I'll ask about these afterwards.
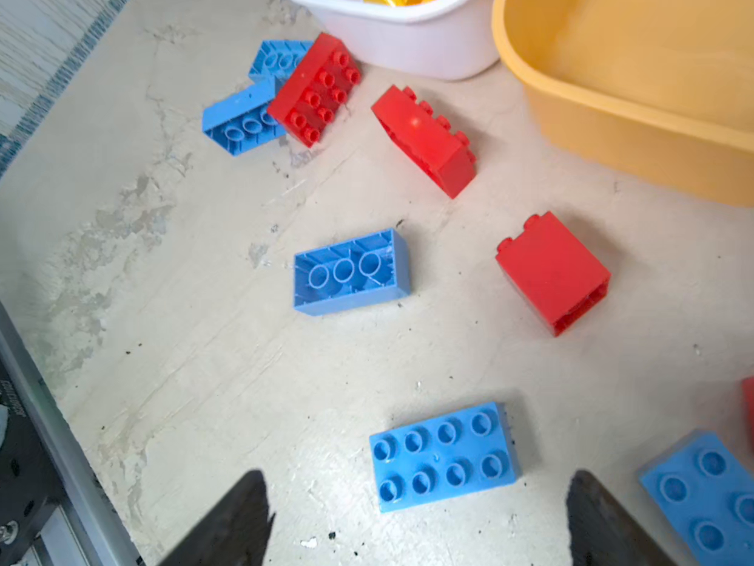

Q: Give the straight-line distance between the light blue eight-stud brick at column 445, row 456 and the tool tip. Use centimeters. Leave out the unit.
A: 9.5
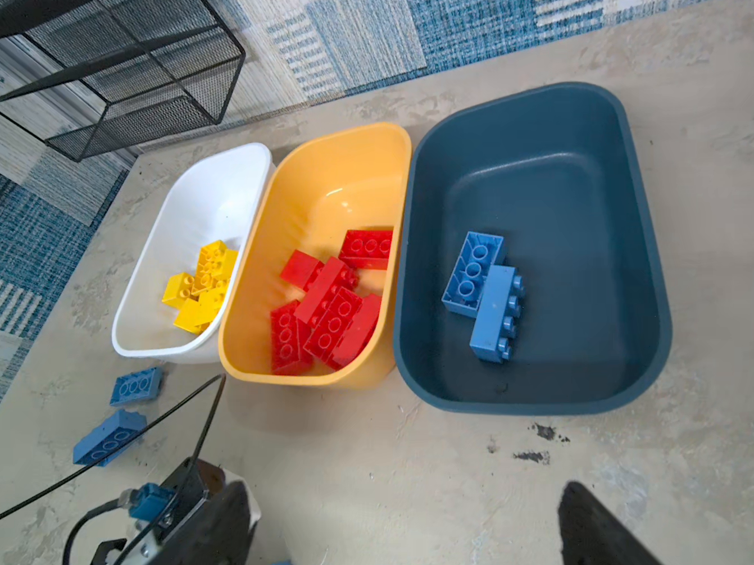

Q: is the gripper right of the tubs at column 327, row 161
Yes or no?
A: yes
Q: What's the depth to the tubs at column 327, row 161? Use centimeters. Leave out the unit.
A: 41.7
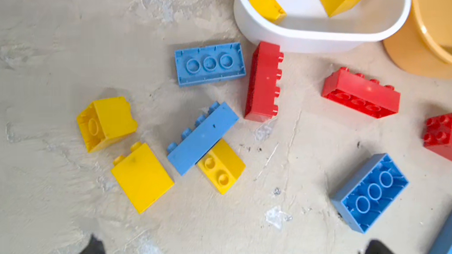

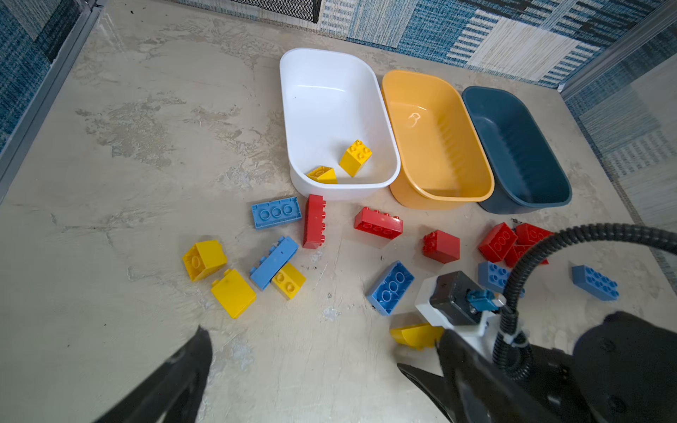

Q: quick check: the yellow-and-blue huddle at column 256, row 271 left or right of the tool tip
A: left
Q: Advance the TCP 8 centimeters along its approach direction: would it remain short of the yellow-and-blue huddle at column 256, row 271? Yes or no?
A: yes
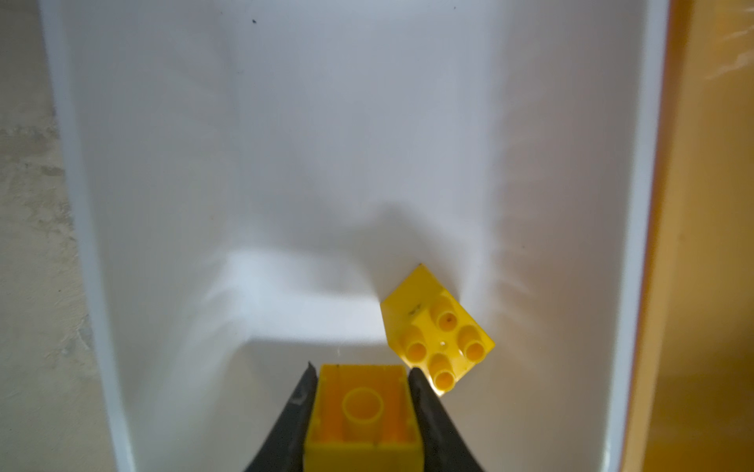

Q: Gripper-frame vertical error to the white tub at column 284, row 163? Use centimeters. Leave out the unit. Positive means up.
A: +5.6
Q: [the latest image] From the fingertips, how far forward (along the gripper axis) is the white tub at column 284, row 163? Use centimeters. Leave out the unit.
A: 6.9
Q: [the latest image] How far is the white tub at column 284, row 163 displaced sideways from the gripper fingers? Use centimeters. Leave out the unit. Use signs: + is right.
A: -4.0
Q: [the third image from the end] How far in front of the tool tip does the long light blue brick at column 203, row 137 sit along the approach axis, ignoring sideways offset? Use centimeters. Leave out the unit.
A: 13.5
